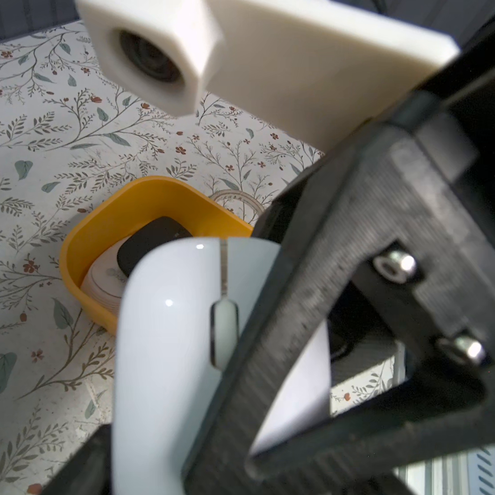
**Distance between end-effector fingertips and the white mouse seen at (168, 376), in cm?**
3.5 centimeters

